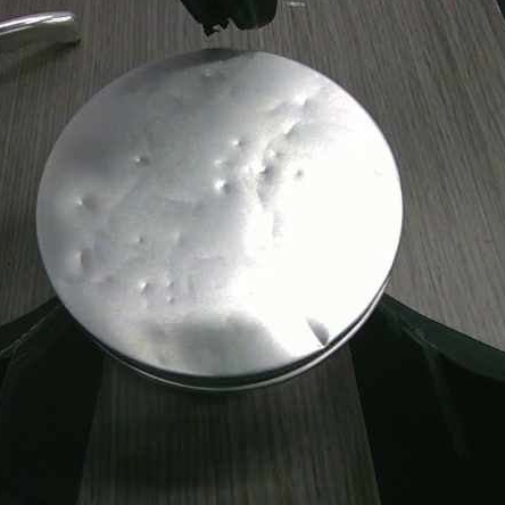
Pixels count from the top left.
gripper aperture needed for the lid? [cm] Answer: About 8.0cm.
